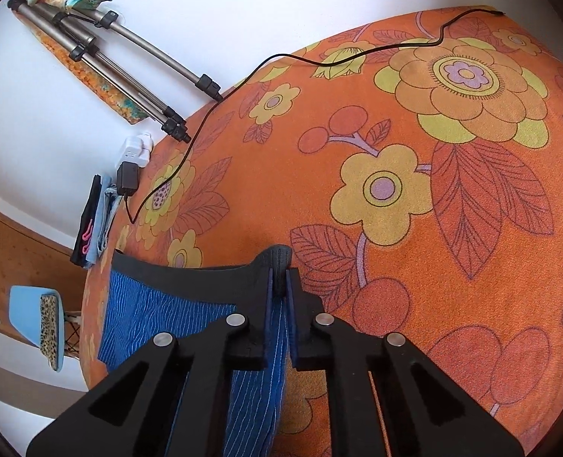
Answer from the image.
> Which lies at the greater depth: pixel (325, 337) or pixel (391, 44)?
Pixel (391, 44)
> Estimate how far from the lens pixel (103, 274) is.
Approximately 16.2 inches
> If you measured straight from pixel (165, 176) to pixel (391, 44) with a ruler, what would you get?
Approximately 15.0 inches
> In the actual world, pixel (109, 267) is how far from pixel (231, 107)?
Approximately 15.8 inches
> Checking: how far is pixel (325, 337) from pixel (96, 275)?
Approximately 25.5 inches
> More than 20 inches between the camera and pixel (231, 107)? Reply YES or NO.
NO
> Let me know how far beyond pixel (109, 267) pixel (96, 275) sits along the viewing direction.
Approximately 3.0 inches
